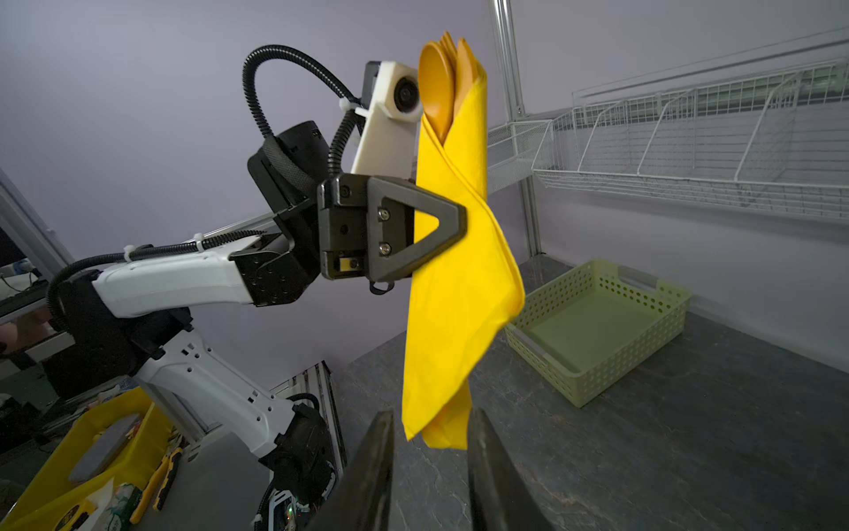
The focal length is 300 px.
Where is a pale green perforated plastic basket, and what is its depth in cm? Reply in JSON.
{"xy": [598, 330], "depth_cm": 62.1}
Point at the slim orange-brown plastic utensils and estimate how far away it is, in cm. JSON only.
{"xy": [436, 78], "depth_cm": 16.6}
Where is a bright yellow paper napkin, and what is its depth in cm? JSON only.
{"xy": [458, 284], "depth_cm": 15.2}
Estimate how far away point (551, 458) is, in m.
0.446
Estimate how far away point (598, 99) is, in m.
0.630
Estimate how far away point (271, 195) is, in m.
0.270
